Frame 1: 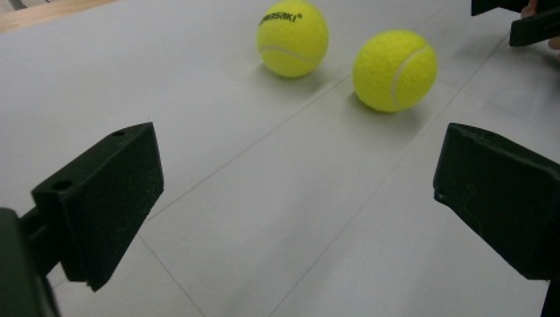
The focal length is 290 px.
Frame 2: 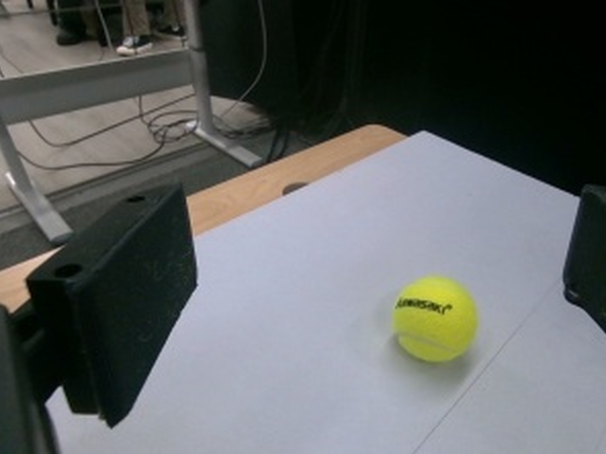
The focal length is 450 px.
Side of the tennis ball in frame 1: right.
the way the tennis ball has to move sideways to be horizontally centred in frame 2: left.
